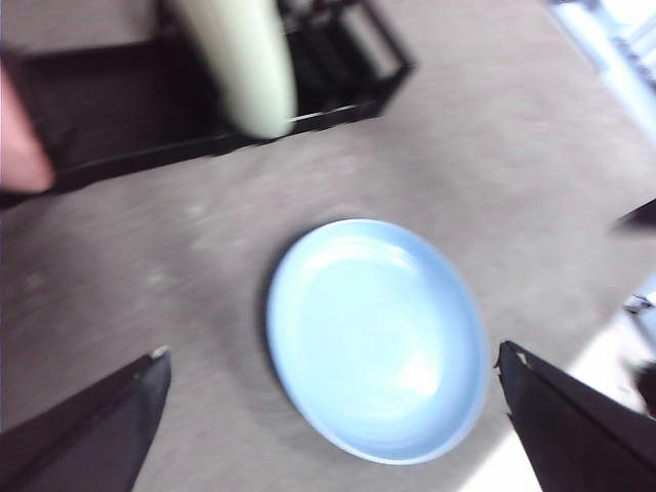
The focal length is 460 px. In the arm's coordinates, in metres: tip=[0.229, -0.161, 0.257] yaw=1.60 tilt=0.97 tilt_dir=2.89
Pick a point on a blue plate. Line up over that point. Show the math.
Blue plate: at (379, 343)
Going straight down, the gripper lands at: (202, 468)
Offset right in the image ~ 0.132 m
Offset up in the image ~ 0.100 m
Image right, in the arm's axes = (cos(yaw), sin(yaw)) = (cos(1.60), sin(1.60)) = (-0.029, 1.000)
Image up, in the arm's axes = (-sin(yaw), cos(yaw)) = (-1.000, -0.029)
Move = offset right * image right + offset up * image up = 0.132 * (-0.029, 1.000) + 0.100 * (-1.000, -0.029) = (-0.104, 0.129) m
Goal = tip + move = (0.229, -0.161) + (-0.104, 0.129) = (0.125, -0.032) m
Distance to move = sqrt((-0.104)**2 + 0.129**2) = 0.166 m
Lined up already (within 0.02 m)? 0.166 >= 0.02, so no
